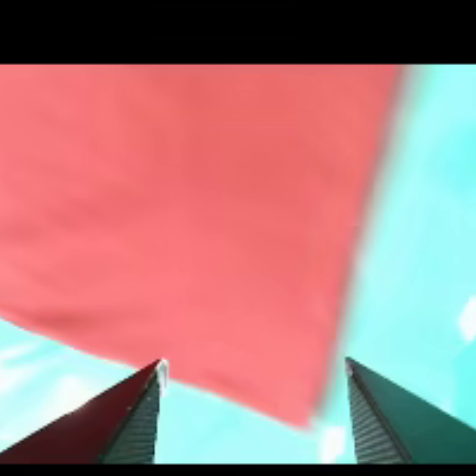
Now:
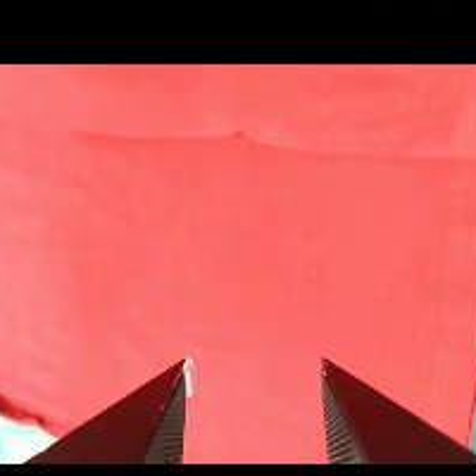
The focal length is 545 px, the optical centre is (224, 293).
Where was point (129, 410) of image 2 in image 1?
on the gripper
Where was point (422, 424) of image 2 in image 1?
on the gripper
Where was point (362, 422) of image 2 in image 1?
on the gripper
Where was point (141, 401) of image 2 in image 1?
on the gripper
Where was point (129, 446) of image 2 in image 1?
on the gripper
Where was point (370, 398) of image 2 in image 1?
on the gripper
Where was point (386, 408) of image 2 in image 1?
on the gripper
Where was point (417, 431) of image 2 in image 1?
on the gripper
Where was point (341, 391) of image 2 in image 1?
on the gripper
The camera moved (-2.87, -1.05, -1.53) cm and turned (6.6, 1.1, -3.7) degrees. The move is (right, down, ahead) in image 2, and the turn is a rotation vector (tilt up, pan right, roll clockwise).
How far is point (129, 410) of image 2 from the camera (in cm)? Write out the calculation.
In image 1: it moves with the camera, so can't triangulate
Depth ≈ 12.7 cm
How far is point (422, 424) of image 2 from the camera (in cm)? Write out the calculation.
In image 1: it moves with the camera, so can't triangulate
Depth ≈ 12.4 cm
